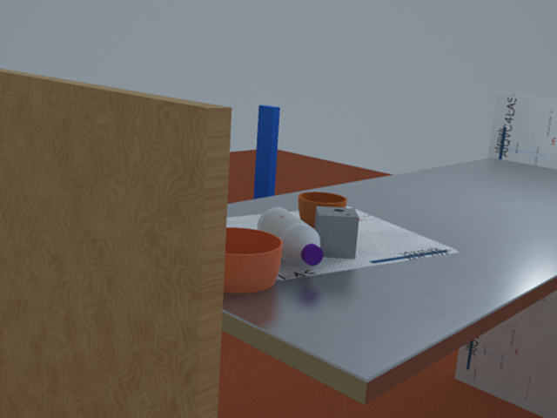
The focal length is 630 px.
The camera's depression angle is 14°.
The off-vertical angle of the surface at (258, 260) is 1°.
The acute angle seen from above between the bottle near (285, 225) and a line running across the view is 68°.
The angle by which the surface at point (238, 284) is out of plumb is 11°.
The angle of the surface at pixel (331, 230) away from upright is 0°.
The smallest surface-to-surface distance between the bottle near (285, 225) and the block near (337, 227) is 1.1 cm.
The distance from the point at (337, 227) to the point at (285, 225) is 9.2 cm.
